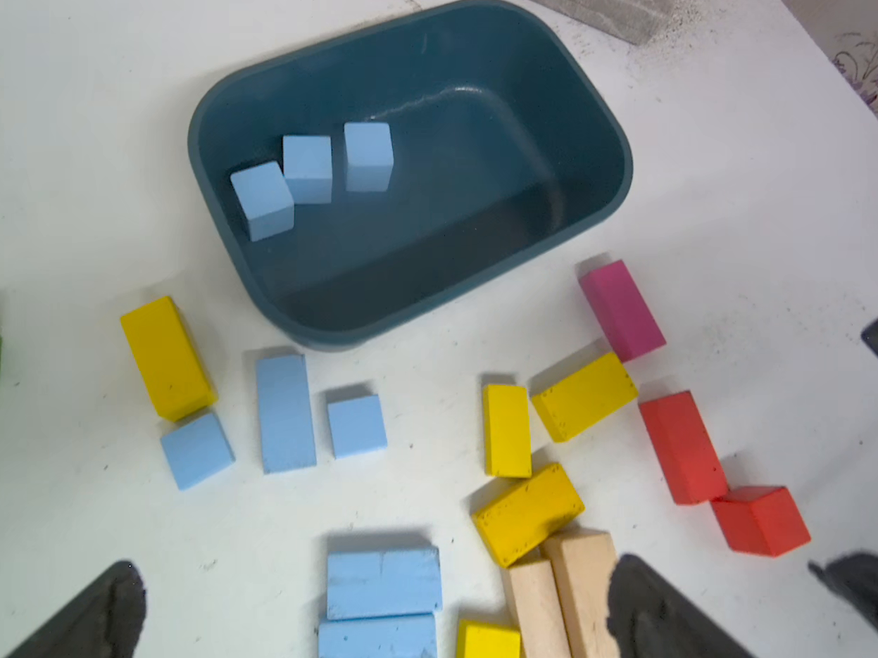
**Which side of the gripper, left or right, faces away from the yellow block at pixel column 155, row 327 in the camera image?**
Right

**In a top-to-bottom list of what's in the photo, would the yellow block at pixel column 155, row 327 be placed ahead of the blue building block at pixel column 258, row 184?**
No

